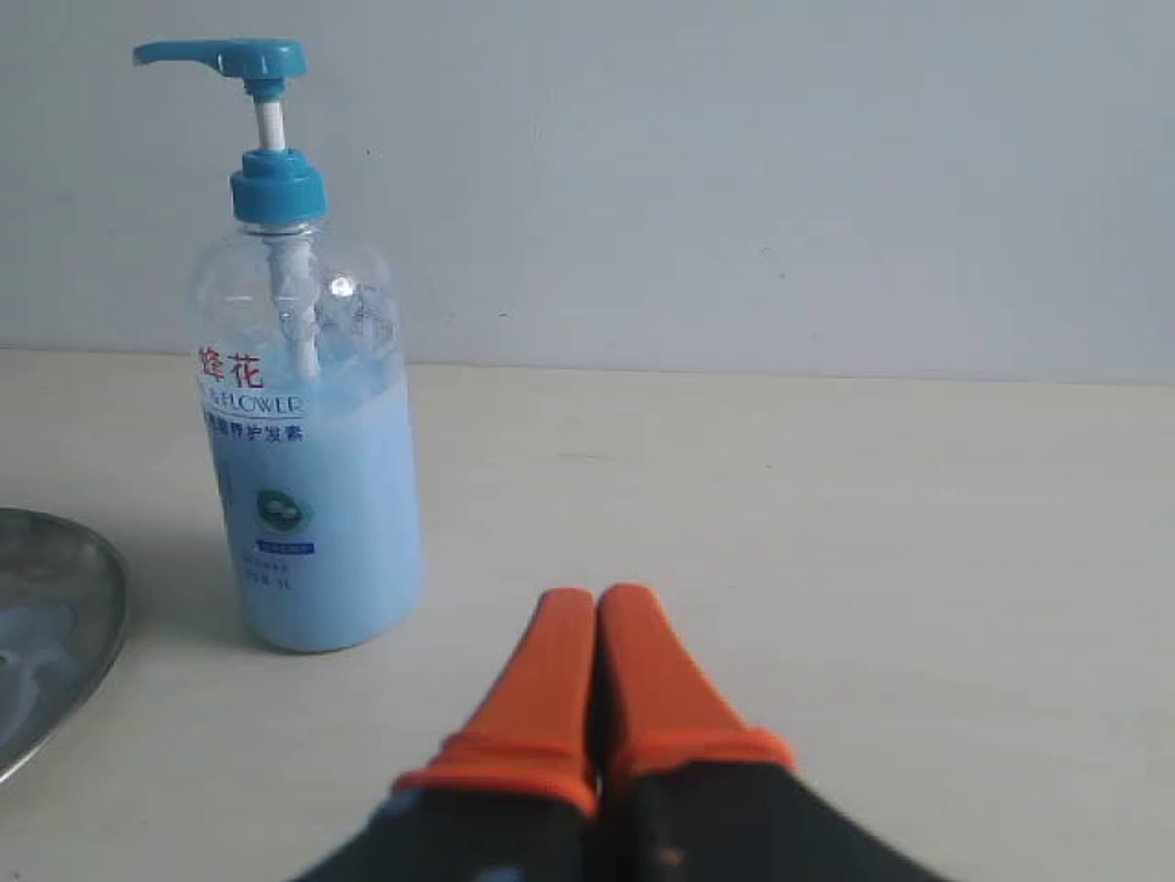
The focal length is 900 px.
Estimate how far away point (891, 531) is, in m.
0.510
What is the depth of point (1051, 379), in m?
0.680
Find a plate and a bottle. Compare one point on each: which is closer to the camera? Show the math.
Plate: pixel (63, 577), depth ≈ 47.1 cm
Bottle: pixel (296, 322), depth ≈ 36.1 cm
Comparison: 36.1 < 47.1
Closer: bottle
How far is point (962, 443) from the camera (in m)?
0.602
